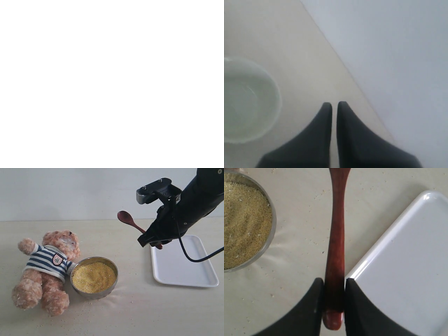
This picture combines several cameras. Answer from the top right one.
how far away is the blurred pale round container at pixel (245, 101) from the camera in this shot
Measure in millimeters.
322 millimeters, roughly.

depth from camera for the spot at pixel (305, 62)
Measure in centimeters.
Around 50.3 centimeters.

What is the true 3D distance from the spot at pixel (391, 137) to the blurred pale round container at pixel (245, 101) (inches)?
I get 20.8 inches.

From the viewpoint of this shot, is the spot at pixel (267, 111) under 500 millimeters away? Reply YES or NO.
YES.

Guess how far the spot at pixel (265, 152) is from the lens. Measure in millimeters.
Somewhere near 318 millimeters.

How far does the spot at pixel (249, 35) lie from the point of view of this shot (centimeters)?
Somewhere near 41.0 centimeters.

